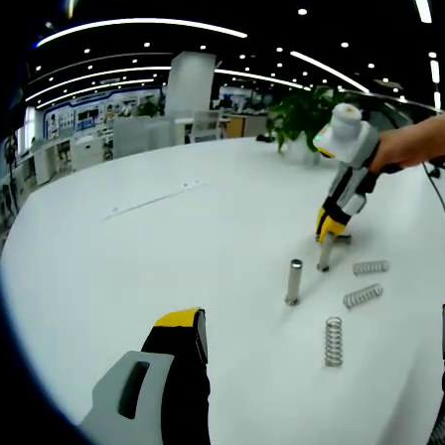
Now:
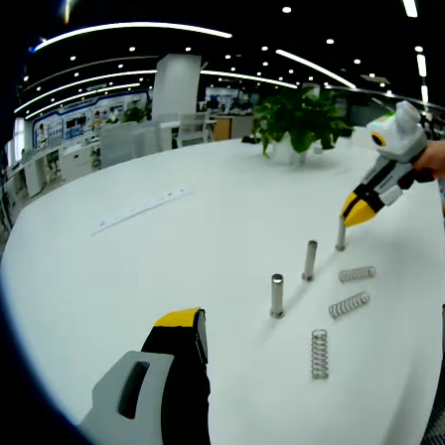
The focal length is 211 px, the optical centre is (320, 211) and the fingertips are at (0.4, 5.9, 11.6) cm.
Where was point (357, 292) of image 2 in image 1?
[370, 284]
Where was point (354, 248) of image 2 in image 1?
[367, 243]
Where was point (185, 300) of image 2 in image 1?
[194, 293]
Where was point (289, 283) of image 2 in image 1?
[304, 273]
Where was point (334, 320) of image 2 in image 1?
[348, 309]
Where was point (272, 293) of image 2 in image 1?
[289, 279]
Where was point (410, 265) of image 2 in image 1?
[422, 261]
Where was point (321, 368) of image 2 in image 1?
[335, 355]
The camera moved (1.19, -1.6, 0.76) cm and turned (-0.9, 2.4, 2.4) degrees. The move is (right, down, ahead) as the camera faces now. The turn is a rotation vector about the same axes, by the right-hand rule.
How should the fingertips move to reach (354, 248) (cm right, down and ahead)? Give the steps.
In image 1: (367, 243)
Lens distortion: small
Without the rotation = (367, 243) rotated by (0.9, -2.4, -2.4) degrees = (359, 238)
Parallax in y = 238 − 248 = -10 px
Pixels from centre = 238 − 211 = 27 px
Depth = (focal length × move down − pixels from centre × move ahead) ÷ parallax = (211 × (-1.6) − 27 × 0.76) ÷ (-10) = (-337.6 − 20.52) ÷ (-10) = -358.12 ÷ (-10) = 35.8 cm
Right of the camera = (x − centre x) × depth ÷ focal length = (354 − 320) × 35.8 ÷ 211 = 5.8 cm
Down from the camera = (y − centre y) × depth ÷ focal length = (248 − 211) × 35.8 ÷ 211 = 6.3 cm
Offset = (right, down, depth) − fingertips = (5.8, 6.3, 35.8) − (0.4, 5.9, 11.6) = (5.4, 0.4, 24.2) cm
Would closing now pinch that exact spot? no
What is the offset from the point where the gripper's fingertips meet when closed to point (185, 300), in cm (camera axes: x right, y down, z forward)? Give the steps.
In image 1: (194, 293)
Lens distortion: too large to triangulate
Estimated depth ≈ 20.0 cm
Right of the camera ≈ -16.4 cm
Down from the camera ≈ 10.7 cm
Offset = (right, down, depth) − fingertips = (-16.4, 10.7, 20.0) − (0.4, 5.9, 11.6) = (-16.8, 4.8, 8.4) cm
Would closing now pinch that exact spot? no
